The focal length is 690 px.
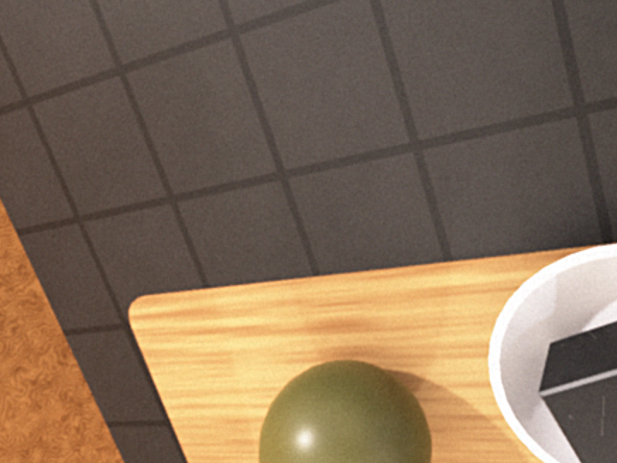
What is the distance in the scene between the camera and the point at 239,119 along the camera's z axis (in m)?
0.249

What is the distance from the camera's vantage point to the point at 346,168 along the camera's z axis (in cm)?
23.8

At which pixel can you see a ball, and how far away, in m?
[345,427], 0.218 m

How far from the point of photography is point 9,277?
0.674m

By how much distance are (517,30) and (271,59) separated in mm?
83

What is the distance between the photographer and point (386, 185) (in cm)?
23.4

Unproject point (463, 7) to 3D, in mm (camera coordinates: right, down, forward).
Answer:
(46, -67, 201)

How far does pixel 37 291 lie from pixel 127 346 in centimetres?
41.9

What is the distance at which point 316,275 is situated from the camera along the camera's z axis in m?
0.261

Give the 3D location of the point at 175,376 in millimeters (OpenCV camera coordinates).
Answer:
(-60, 65, 315)

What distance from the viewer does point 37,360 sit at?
2.254 feet

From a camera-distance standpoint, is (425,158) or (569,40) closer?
(569,40)

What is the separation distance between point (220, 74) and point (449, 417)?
153 millimetres

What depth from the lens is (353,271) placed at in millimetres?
253

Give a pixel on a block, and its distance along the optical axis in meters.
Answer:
(614, 395), 0.187 meters

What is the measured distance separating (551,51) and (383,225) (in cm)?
8.1

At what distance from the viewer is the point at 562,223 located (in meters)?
0.213
